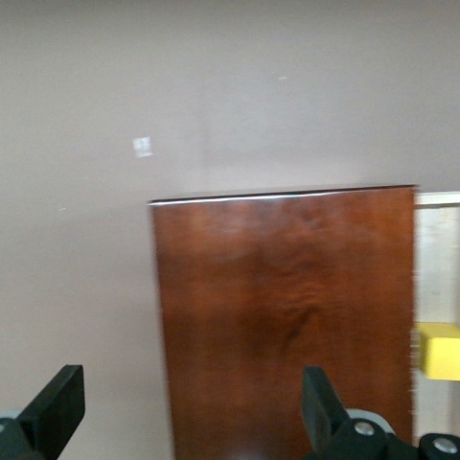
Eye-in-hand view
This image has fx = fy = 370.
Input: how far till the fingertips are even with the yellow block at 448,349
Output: about 0.231 m
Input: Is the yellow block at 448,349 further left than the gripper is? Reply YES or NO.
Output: NO
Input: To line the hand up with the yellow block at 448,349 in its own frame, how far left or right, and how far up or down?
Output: 0.263 m right, 0.084 m down
